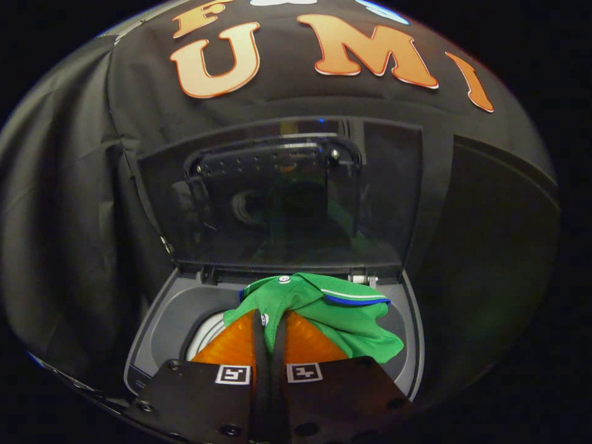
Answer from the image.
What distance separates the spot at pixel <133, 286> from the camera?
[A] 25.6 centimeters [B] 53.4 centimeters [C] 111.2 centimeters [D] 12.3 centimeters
[B]
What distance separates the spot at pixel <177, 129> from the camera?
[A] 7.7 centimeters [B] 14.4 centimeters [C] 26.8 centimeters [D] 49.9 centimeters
[D]
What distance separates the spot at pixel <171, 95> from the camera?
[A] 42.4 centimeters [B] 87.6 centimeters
[A]
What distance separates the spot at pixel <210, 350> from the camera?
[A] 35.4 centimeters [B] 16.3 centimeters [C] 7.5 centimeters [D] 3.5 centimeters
[C]
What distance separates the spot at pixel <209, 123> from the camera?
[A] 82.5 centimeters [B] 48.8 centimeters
[B]
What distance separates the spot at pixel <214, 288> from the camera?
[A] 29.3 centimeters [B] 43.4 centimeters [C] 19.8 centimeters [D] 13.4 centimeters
[A]
